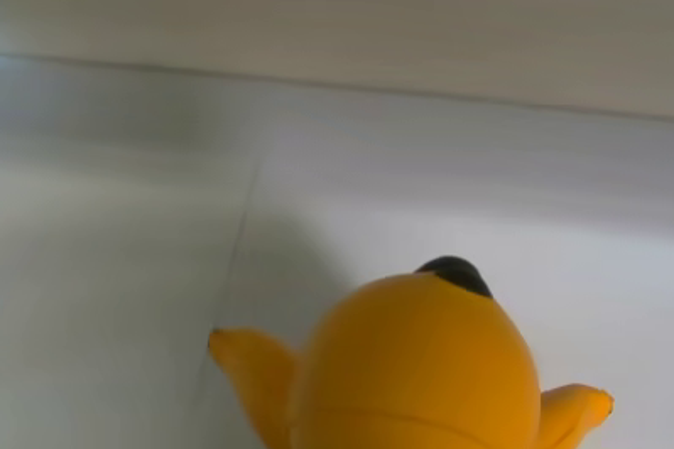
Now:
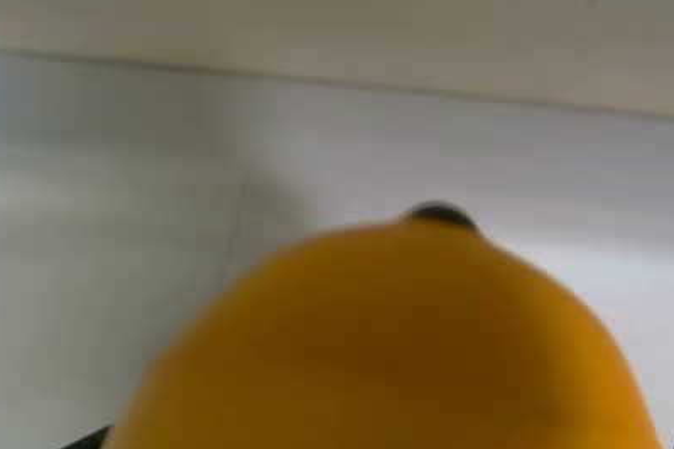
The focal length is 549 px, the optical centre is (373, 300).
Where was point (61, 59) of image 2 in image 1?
[89, 66]
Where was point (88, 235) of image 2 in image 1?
[116, 216]
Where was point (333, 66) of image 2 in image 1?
[328, 71]
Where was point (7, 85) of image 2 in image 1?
[42, 88]
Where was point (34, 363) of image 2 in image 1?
[71, 323]
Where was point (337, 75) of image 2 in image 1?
[331, 78]
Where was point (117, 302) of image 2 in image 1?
[142, 272]
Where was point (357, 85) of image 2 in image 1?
[349, 87]
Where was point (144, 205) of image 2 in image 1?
[164, 190]
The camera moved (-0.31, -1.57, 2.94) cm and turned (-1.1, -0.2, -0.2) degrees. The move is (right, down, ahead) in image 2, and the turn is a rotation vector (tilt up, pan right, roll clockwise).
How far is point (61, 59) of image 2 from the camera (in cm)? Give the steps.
Same point in image 1: (89, 66)
Lens distortion: small
Corrected for the turn = (89, 66) rotated by (1.1, 0.2, 0.2) degrees = (90, 53)
Shift in x = 90 - 61 = 29 px
Pixels from centre = 90 - 373 = -283 px
Depth = (focal length * move right - pixels from centre * move ahead) / shift = (549 * (-0.31) - (-283) * 2.94) / 29 = (-170.19 - (-832.02)) / 29 = 661.83 / 29 = 22.8 cm
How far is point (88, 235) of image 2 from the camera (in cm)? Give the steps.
Same point in image 1: (116, 216)
Lens distortion: small
Corrected for the turn = (116, 216) rotated by (1.1, 0.2, 0.2) degrees = (118, 204)
Shift in y = 204 - 235 = -31 px
Pixels from centre = 204 - 300 = -96 px
Depth = (focal length * move down - pixels from centre * move ahead) / shift = (549 * (-1.57) - (-96) * 2.94) / (-31) = (-861.93 - (-282.24)) / (-31) = -579.69 / (-31) = 18.7 cm
